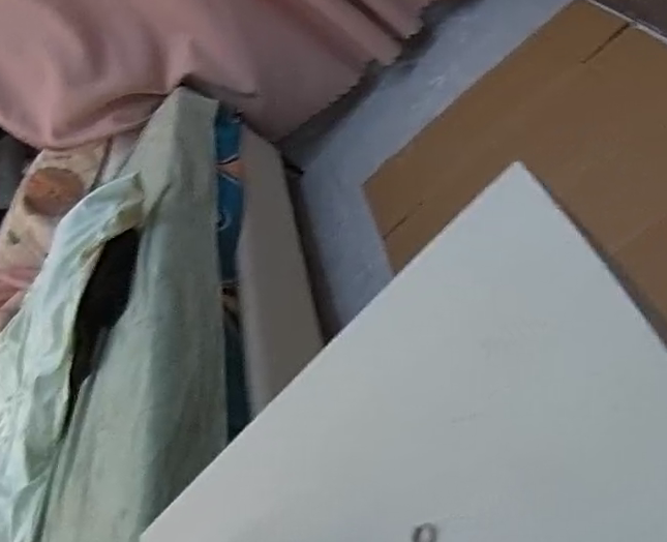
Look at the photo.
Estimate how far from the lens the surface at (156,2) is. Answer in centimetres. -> Looks like 148.9 centimetres.
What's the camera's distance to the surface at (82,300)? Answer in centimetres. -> 90.8 centimetres.
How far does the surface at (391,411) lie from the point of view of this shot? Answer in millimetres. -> Estimated at 344 millimetres.
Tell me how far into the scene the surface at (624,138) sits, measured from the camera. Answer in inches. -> It's about 36.8 inches away.
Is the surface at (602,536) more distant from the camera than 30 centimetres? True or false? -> False.
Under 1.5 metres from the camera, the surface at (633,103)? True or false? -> True.
